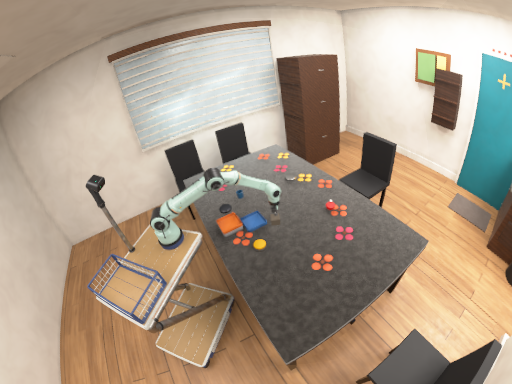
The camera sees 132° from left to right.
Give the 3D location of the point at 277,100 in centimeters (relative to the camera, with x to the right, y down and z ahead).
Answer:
(36.0, -153.3, 349.4)

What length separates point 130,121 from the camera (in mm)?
2624

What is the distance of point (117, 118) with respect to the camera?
2.509 m

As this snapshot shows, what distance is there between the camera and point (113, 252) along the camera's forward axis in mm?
2662

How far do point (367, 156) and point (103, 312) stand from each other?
3.586 m

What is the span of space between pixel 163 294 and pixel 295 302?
724 millimetres

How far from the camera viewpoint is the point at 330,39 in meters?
3.383

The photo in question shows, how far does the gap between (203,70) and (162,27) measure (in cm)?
87.9

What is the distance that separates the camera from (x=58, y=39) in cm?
111.7

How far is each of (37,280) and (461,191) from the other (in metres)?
6.129

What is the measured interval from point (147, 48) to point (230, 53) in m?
1.190

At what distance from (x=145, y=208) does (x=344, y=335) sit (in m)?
3.287

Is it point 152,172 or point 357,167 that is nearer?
point 152,172

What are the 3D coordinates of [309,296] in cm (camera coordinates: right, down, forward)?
(30.3, 59.2, 113.9)

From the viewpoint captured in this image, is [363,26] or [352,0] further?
[363,26]

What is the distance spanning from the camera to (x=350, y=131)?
4556mm

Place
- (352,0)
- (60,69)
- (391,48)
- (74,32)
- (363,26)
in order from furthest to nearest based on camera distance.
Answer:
(363,26) > (391,48) > (352,0) > (60,69) > (74,32)

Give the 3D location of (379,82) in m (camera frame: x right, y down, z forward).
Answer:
(2.291, -2.031, 3.328)

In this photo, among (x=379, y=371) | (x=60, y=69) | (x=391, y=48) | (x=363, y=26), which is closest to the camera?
(x=379, y=371)

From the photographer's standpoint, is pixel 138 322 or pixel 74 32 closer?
pixel 138 322

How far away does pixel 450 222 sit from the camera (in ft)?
6.827

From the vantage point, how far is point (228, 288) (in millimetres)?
2059

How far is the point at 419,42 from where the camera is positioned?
2.219 meters
